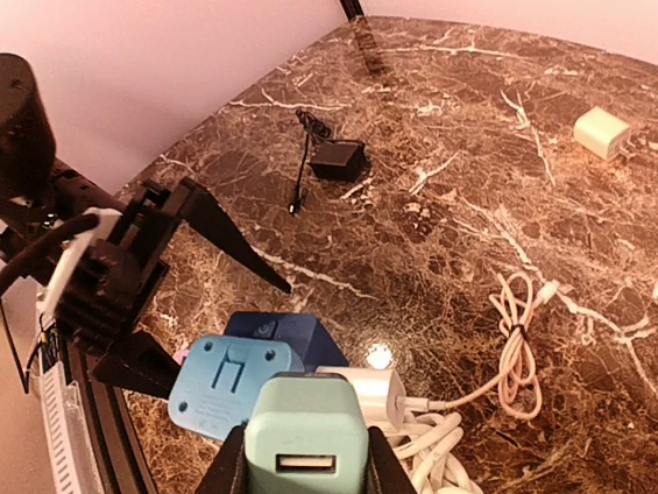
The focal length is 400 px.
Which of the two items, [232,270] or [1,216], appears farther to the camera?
[232,270]

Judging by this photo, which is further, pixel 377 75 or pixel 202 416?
pixel 377 75

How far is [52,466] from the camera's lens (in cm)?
30.8

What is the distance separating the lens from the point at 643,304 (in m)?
0.221

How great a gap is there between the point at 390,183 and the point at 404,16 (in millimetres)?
513

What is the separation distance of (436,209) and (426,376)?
0.155 meters

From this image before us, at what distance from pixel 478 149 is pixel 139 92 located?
1.933 ft

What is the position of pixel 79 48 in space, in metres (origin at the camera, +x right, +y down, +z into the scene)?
(-0.424, -0.343, 0.533)

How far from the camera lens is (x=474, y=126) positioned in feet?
1.310

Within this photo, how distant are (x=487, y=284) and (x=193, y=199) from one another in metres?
0.215

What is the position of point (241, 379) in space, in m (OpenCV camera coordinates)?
(-0.041, 0.064, 0.182)

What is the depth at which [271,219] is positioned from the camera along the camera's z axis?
0.426 m

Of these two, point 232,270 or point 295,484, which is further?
point 232,270

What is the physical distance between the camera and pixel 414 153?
0.407 m

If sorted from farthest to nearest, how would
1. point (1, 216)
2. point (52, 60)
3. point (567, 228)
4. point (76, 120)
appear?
point (76, 120), point (52, 60), point (567, 228), point (1, 216)

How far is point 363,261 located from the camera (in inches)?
13.49

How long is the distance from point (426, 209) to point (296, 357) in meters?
0.214

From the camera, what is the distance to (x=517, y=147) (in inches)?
14.10

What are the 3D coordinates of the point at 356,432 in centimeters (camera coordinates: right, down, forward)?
(0.6, 3.9, 7.7)

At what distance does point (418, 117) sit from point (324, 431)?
1.408 ft

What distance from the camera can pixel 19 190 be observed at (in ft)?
0.515

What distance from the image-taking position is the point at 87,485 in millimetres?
282

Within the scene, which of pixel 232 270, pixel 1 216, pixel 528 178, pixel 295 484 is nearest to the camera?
pixel 295 484
